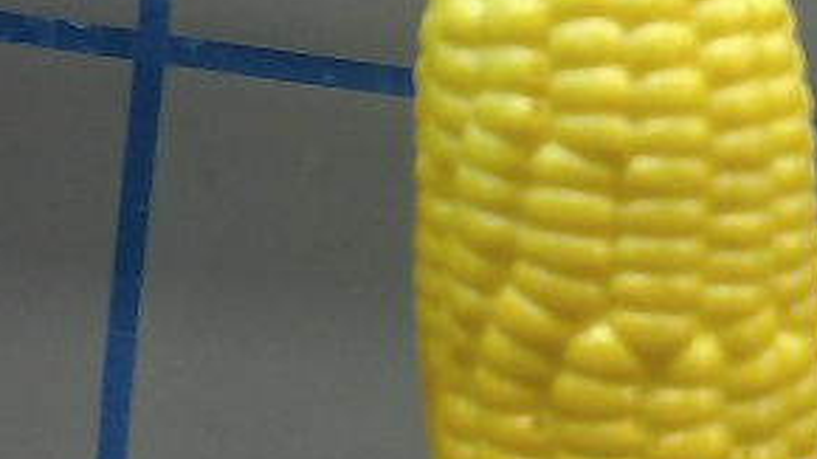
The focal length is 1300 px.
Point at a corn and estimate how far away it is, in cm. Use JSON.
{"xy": [618, 218], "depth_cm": 12.8}
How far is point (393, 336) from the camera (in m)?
0.45
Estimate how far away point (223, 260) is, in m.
0.43
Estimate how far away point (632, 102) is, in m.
0.13
